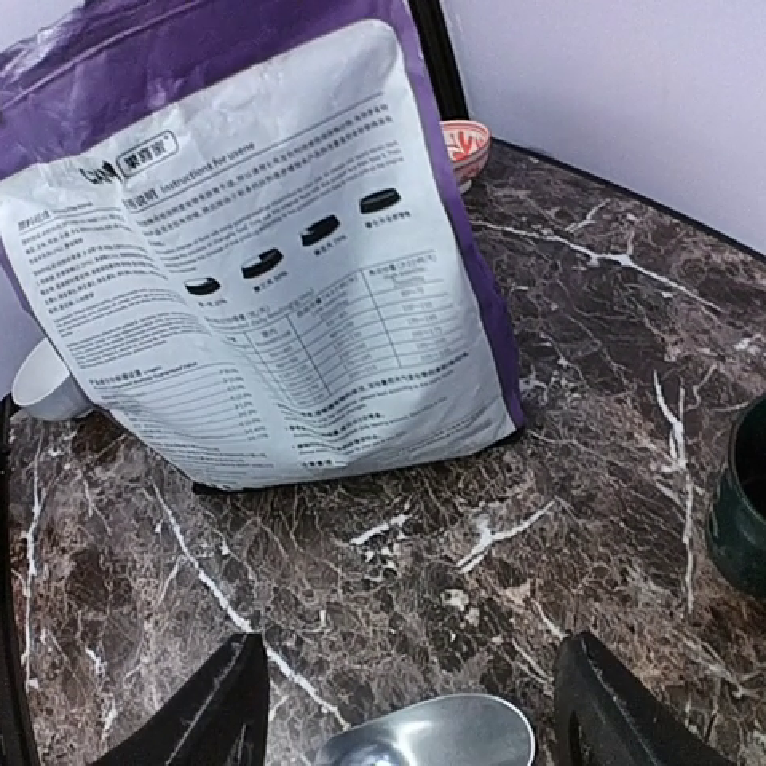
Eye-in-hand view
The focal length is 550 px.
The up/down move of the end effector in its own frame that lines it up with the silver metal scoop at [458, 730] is 0.138 m down.
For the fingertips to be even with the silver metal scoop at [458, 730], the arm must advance 0.060 m.
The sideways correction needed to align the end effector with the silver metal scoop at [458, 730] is 0.021 m right.
